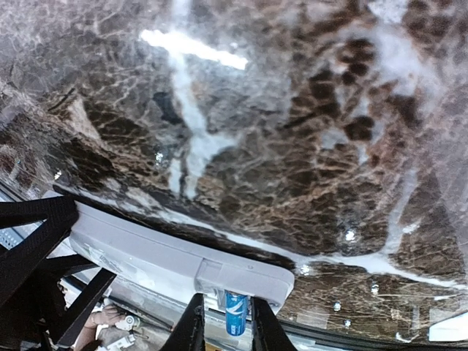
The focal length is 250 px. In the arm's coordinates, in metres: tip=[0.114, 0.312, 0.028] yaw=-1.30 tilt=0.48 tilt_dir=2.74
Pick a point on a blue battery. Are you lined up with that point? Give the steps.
Blue battery: pixel (236, 303)
Going straight down, the gripper lands at: (229, 298)
Error right in the image ≈ 0.003 m
Error up in the image ≈ -0.003 m
Image right, in the arm's axes = (cos(yaw), sin(yaw)) = (cos(-1.30), sin(-1.30)) = (0.267, -0.964)
Image up, in the arm's axes = (-sin(yaw), cos(yaw)) = (0.964, 0.267)
Move = error right × image right + error up × image up = 0.003 × (0.267, -0.964) + (-0.003) × (0.964, 0.267) = (-0.002, -0.004) m
Goal = tip + move = (0.114, 0.312) + (-0.002, -0.004) = (0.112, 0.308) m
Distance to move = √((-0.002)² + (-0.004)²) = 0.004 m
Lined up (within 0.02 m)? 0.004 < 0.02, so yes
